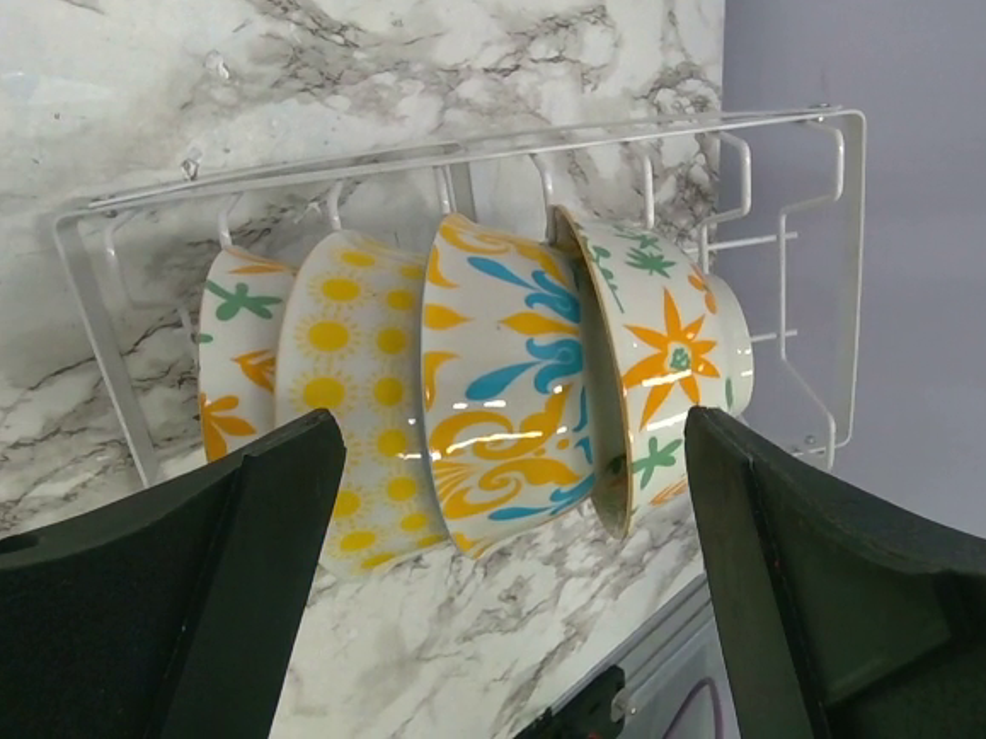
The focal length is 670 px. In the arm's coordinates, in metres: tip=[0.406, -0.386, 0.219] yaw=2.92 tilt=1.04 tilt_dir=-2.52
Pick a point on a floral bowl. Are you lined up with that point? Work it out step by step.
Floral bowl: pixel (501, 351)
Where the gripper would land if lowered vertically: (381, 387)
Offset right in the image ≈ 0.026 m
Offset up in the image ≈ 0.009 m
Image right, in the arm's axes = (cos(yaw), sin(yaw)) = (cos(2.92), sin(2.92)) = (-0.976, 0.220)
Image up, in the arm's axes = (-sin(yaw), cos(yaw)) = (-0.220, -0.976)
Move = offset right × image right + offset up × image up = 0.026 × (-0.976, 0.220) + 0.009 × (-0.220, -0.976) = (-0.027, -0.003) m
New position = tip + move = (0.406, -0.386) + (-0.027, -0.003) = (0.379, -0.389) m
Length of the move = √((-0.027)² + (-0.003)²) = 0.027 m
Lined up (within 0.02 m)? 0.027 ≥ 0.02, so no
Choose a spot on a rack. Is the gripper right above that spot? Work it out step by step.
Rack: pixel (89, 227)
Where the gripper would land if lowered vertically: (381, 387)
Offset right in the image ≈ -0.025 m
Offset up in the image ≈ 0.045 m
Image right, in the arm's axes = (cos(yaw), sin(yaw)) = (cos(2.92), sin(2.92)) = (-0.976, 0.220)
Image up, in the arm's axes = (-sin(yaw), cos(yaw)) = (-0.220, -0.976)
Move = offset right × image right + offset up × image up = -0.025 × (-0.976, 0.220) + 0.045 × (-0.220, -0.976) = (0.015, -0.049) m
New position = tip + move = (0.406, -0.386) + (0.015, -0.049) = (0.421, -0.435) m
Length of the move = √(0.015² + (-0.049)²) = 0.051 m
Lined up (within 0.02 m)? 0.051 ≥ 0.02, so no
